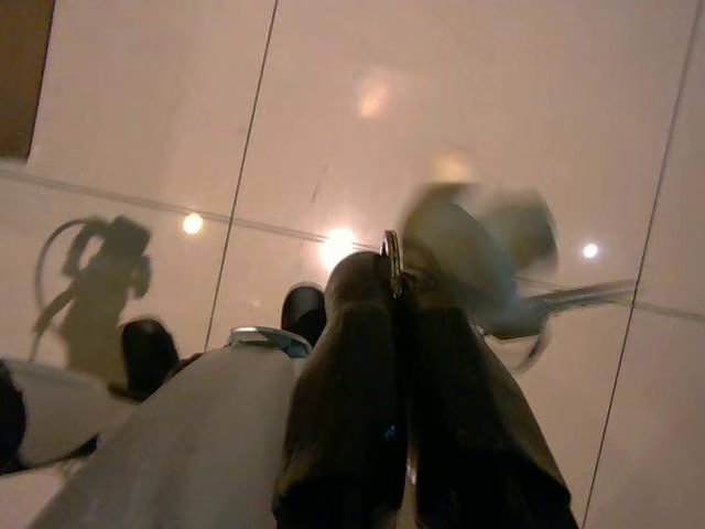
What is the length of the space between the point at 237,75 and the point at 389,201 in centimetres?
27.3

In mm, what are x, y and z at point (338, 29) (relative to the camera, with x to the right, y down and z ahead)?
(-19, -314, 599)

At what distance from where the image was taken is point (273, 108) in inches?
23.91

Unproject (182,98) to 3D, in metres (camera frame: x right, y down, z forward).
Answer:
(-0.236, -0.222, 0.608)

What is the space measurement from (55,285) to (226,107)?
0.35 meters

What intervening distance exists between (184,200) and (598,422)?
0.65m

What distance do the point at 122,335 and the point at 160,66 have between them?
1.245 feet

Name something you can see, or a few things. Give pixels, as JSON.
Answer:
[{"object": "thin metal ring", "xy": [389, 250]}, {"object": "keys", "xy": [480, 259]}]

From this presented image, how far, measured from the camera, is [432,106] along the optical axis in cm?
59.5

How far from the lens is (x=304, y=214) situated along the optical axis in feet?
2.00

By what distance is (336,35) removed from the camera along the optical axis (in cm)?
60.0

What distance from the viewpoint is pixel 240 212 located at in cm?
61.2

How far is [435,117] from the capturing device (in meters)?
0.59

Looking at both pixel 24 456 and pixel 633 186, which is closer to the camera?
pixel 24 456

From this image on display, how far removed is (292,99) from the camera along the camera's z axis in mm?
606

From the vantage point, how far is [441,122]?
0.59 m

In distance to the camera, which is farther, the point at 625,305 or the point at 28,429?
the point at 625,305

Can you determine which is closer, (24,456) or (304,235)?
(24,456)
